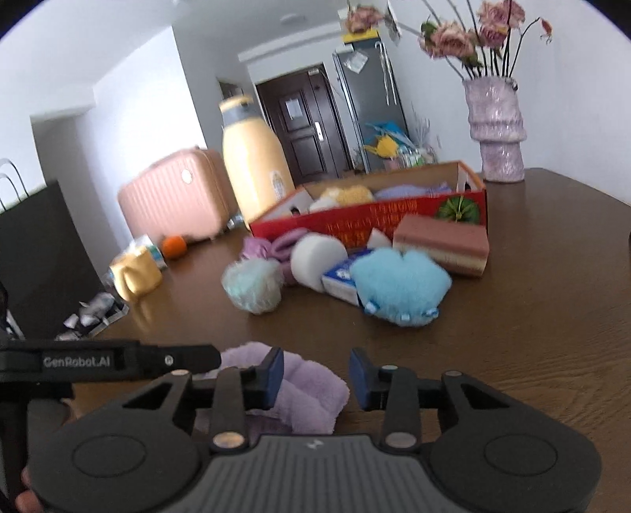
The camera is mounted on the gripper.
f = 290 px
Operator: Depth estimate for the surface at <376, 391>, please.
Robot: 9 cm
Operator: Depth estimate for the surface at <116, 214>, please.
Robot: 300 cm
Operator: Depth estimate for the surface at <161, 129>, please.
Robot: 242 cm
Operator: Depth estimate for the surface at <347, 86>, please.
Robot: 250 cm
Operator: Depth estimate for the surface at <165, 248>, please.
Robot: 63 cm
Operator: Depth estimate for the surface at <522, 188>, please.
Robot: 46 cm
